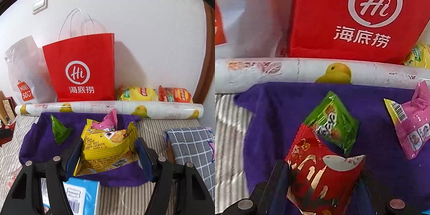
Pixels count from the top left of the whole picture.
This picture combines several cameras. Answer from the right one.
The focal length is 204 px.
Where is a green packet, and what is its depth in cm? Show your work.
Pixel: (334, 123)
Edge pixels: (317, 106), (355, 140)
Span in pixels = sqrt((355 - 317)^2 + (140 - 106)^2) = 51 px
Real span: about 6.8 cm
Depth = focal length * real span / span in pixels = 204 * 6.8 / 51 = 27.2 cm
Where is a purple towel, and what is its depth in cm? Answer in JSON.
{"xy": [377, 169], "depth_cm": 27.5}
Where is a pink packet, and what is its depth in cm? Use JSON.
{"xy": [416, 123], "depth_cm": 28.6}
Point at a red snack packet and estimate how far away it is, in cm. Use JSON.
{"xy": [324, 192], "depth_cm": 9.5}
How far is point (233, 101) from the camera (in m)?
0.29
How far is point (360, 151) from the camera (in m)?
0.28
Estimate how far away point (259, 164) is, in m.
0.21
